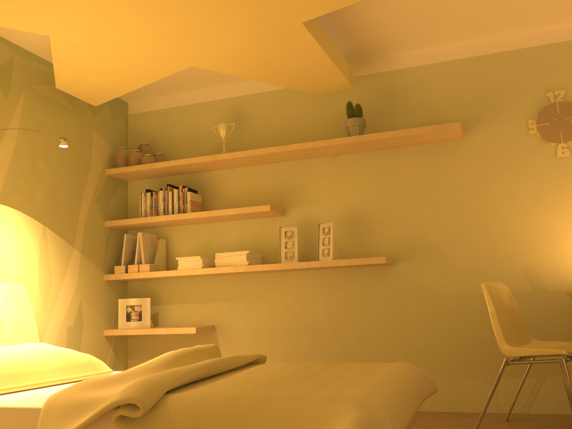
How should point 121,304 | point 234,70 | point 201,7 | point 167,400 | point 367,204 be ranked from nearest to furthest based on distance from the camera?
point 167,400 → point 201,7 → point 234,70 → point 367,204 → point 121,304

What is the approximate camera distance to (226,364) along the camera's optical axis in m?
2.57

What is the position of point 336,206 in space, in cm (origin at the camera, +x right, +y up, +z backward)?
(35, 6, -413)

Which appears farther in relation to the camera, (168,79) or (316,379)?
(168,79)

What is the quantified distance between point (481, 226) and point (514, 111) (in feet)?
2.57

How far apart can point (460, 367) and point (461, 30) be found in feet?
7.06

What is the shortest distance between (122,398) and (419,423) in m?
2.11

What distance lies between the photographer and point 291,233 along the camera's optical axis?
404 cm

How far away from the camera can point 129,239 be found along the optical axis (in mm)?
4414

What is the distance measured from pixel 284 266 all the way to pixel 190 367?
5.52 ft

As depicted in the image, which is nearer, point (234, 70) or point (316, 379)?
point (316, 379)

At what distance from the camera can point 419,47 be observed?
3.99 meters

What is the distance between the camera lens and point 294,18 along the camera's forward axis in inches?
117

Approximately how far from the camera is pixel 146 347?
14.7 feet

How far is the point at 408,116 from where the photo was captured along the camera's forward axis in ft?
13.2

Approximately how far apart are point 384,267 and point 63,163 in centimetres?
231

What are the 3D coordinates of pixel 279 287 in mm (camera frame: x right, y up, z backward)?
(-47, -520, -4187)

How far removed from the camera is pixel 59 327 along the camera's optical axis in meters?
3.83

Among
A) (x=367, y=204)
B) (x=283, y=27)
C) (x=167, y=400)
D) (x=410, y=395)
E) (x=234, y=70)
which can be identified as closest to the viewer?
(x=167, y=400)

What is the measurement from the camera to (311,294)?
4103mm

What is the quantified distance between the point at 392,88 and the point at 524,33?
36.0 inches

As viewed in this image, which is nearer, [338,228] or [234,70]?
[234,70]

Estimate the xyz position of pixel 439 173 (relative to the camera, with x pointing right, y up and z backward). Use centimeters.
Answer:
(102, 27, -392)
